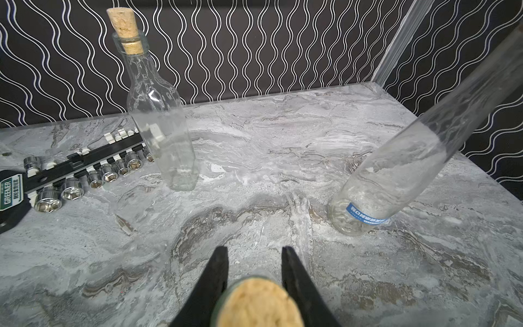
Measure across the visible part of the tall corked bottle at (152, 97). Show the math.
True span ≈ 6.2 cm
Edge pixels: (128, 110), (173, 87)
Span in pixels = √((173 - 128)² + (110 - 87)²) = 51 px
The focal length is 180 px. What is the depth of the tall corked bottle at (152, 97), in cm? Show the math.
Distance from the camera = focal length × true span / span in pixels = 180 × 6.2 / 51 = 21.9 cm
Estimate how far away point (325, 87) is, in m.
0.652
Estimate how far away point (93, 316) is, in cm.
24.6
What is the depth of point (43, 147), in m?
0.405
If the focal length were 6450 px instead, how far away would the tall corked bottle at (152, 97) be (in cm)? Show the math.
Distance from the camera = focal length × true span / span in pixels = 6450 × 6.2 / 51 = 784.1 cm
